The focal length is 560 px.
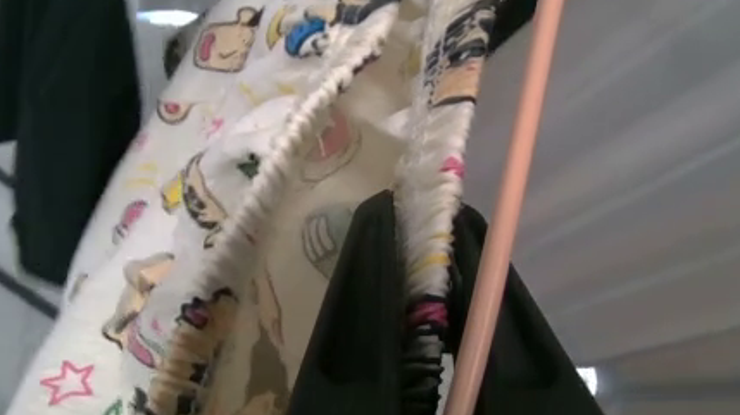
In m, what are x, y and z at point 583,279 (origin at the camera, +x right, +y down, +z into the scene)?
(0.532, 0.180, 1.376)

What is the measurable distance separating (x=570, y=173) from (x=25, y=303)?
1.08m

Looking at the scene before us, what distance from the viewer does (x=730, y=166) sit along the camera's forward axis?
101.6 centimetres

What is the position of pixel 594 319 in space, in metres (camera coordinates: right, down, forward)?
(0.594, 0.297, 1.460)

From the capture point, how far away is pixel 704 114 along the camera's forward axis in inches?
37.82

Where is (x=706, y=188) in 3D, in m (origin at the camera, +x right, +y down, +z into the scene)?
(0.648, -0.036, 1.068)

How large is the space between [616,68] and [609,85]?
1.38 inches

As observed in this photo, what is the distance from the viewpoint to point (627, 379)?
1438mm

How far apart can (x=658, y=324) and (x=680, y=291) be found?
5.60 inches

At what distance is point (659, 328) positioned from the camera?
1379mm

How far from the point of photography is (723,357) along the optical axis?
4.107ft

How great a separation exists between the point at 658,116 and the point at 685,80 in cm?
8.1

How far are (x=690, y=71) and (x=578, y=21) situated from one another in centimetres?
20.1

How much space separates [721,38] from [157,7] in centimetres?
114.8

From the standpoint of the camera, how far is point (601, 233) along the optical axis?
124.4 cm

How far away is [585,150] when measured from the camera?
43.49 inches

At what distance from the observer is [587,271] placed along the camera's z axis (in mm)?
1350

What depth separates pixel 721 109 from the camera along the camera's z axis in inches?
37.17
